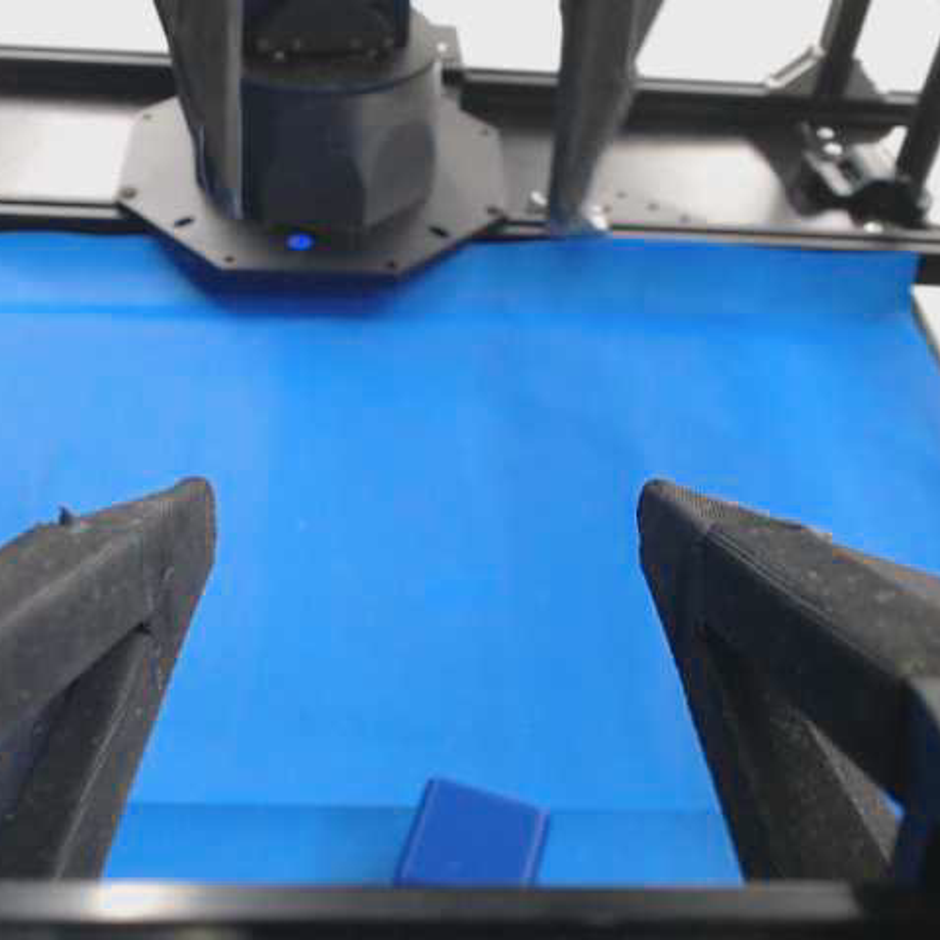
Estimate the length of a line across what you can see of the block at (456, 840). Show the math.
Actual size: about 4.0 cm
Opposite edges: (411, 828), (538, 863)
Size in the image = sqrt((538 - 411)^2 + (863 - 828)^2) = 132 px
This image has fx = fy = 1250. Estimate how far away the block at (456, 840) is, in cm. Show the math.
Depth = focal length * actual size / size in the image = 1250 * 4.0 / 132 = 37.9 cm
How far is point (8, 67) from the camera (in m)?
0.738
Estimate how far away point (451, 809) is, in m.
0.385
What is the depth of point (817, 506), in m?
0.535
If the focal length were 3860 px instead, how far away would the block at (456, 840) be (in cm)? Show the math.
Depth = focal length * actual size / size in the image = 3860 * 4.0 / 132 = 117.0 cm
